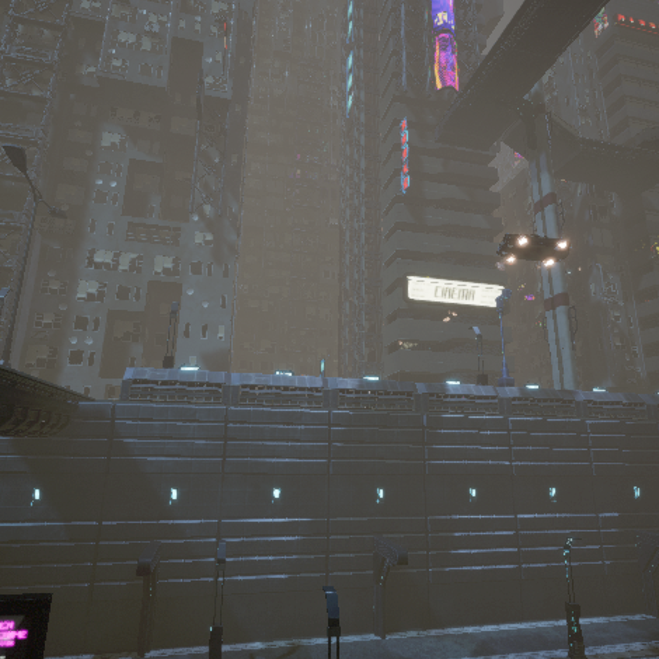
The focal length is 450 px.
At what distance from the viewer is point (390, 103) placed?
49.8 metres

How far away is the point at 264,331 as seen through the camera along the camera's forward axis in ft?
215

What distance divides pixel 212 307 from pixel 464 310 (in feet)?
80.4

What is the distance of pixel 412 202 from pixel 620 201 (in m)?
26.9

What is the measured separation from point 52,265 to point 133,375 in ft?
66.1

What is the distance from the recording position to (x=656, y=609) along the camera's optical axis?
91.8ft

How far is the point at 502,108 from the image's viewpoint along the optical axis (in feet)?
141

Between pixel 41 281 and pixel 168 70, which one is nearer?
pixel 41 281

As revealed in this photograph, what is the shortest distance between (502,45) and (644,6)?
131 feet

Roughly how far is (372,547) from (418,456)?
19.2 ft

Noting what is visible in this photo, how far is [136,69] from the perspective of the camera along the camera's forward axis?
41.6m

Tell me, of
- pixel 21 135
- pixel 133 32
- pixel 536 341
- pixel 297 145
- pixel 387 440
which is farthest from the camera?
pixel 297 145

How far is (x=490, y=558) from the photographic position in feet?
88.5

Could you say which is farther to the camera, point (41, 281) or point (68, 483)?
point (41, 281)

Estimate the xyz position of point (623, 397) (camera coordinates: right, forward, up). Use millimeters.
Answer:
(21359, 32989, -4966)

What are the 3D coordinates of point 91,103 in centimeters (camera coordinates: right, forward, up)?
(-2291, 4293, 2179)

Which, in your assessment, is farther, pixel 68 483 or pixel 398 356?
pixel 398 356

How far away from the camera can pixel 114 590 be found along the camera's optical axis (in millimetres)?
22049

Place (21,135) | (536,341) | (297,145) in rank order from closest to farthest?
(21,135)
(536,341)
(297,145)

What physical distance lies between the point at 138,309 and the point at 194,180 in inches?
503

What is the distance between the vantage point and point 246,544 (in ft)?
78.6

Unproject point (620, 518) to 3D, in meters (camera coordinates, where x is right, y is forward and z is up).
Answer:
(19.08, 29.72, -12.39)

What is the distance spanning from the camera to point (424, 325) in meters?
42.7
